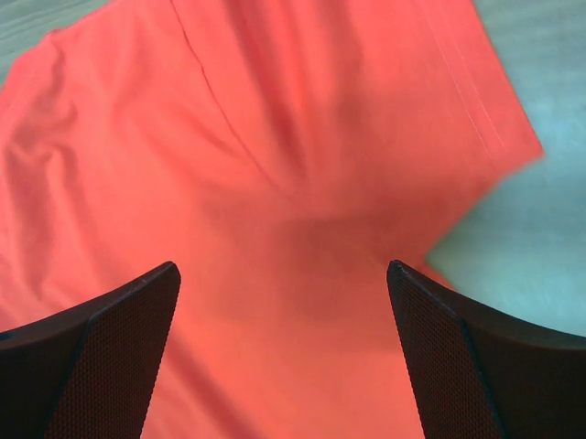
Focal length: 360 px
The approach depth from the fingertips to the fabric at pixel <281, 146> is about 0.080 meters.
